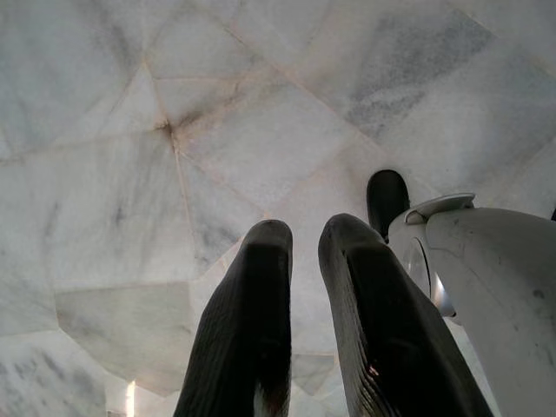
How far is the spot at (103, 364) from the spot at (81, 299) (centimetres)?
16.3 cm
Could you estimate how far the spot at (351, 52) is from the camera (centimetres)?
Somewhere near 61.7 cm.
I'd like the distance from the camera to the spot at (73, 130). (in centimetres)
Looks like 75.4 cm.
Estimate, in the real 3D scene, the distance from the spot at (73, 130) to the spot at (191, 124). (in centimetres)
They're about 27.7 cm apart.
Measured from the camera, is the spot at (103, 364) farther than the spot at (191, 124)?
Yes.
is the spot at (81, 299) behind the spot at (328, 374) depth-wise
Yes.
